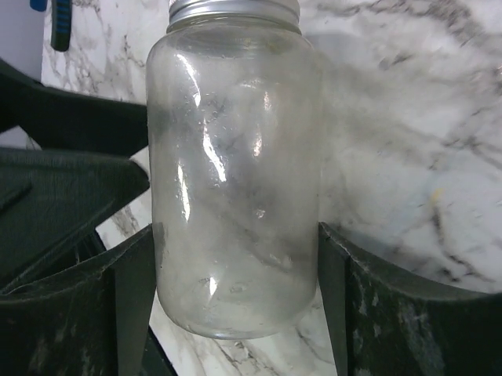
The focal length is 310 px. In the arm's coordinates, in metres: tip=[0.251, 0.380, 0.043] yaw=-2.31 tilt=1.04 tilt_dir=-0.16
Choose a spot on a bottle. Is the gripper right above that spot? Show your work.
Bottle: at (234, 74)
Going straight down, the gripper lands at: (279, 222)
Offset right in the image ≈ 0.029 m (measured parallel to the ground, though from here the point appears left of the landing spot)
Offset up in the image ≈ 0.062 m
Image right, in the arm's axes = (cos(yaw), sin(yaw)) = (cos(-2.31), sin(-2.31)) = (-0.674, -0.739)
Image up, in the arm's axes = (-sin(yaw), cos(yaw)) = (0.739, -0.674)
Move = offset right × image right + offset up × image up = 0.029 × (-0.674, -0.739) + 0.062 × (0.739, -0.674) = (0.026, -0.063) m
Goal = tip + move = (0.251, 0.380) + (0.026, -0.063) = (0.277, 0.317) m
Distance to move = √(0.026² + (-0.063)²) = 0.068 m
Lined up (within 0.02 m)? 0.068 ≥ 0.02, so no
